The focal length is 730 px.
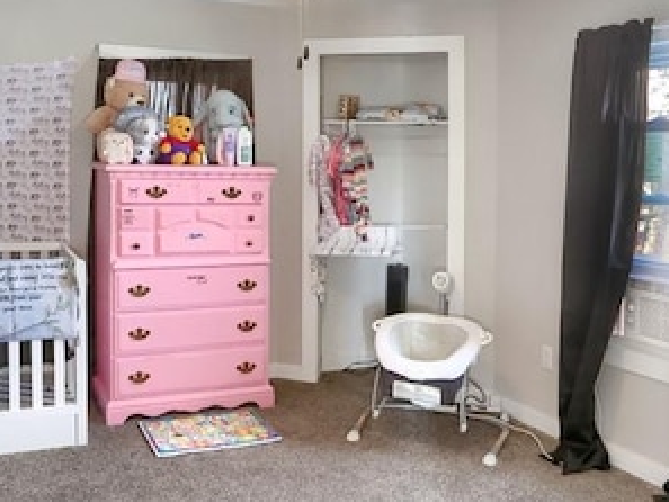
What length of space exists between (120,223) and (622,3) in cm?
249

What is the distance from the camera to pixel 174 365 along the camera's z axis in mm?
3640

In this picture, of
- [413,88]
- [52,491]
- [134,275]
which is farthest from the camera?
[413,88]

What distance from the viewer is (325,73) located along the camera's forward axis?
4.34 meters

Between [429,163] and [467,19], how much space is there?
93 cm

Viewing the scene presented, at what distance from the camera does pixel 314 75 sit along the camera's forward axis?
4.10 m

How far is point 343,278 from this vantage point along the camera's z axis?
4.61 m

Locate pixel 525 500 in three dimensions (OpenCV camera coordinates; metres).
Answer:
(0.73, 0.96, 3.04)

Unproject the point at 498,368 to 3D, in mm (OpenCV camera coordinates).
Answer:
(860, 608, 4079)

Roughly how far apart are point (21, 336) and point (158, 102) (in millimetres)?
1425

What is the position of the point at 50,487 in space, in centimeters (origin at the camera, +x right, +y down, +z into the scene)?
(-112, 92, 287)

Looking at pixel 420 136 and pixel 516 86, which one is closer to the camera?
pixel 516 86

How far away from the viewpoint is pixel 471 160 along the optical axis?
4.00 meters

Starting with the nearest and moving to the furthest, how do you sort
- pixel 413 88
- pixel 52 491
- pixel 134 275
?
pixel 52 491
pixel 134 275
pixel 413 88

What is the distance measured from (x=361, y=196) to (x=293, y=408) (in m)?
1.22

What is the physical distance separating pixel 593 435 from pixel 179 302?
1.98 meters

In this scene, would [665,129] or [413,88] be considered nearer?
[665,129]

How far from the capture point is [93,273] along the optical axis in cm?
382

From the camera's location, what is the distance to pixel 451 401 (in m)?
3.45

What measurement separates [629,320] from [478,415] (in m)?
0.93

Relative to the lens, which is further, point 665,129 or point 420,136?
point 420,136

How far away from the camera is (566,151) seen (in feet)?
11.5

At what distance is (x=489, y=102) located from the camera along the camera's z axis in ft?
12.9
